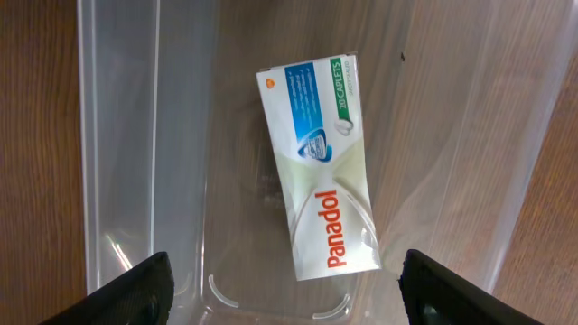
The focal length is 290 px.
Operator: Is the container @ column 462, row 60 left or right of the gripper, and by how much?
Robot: Right by 10.3 centimetres.
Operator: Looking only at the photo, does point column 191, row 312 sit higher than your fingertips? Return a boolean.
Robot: False.
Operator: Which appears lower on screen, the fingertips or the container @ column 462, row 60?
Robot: The fingertips.
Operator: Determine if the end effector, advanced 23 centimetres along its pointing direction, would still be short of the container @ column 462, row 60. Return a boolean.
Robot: False
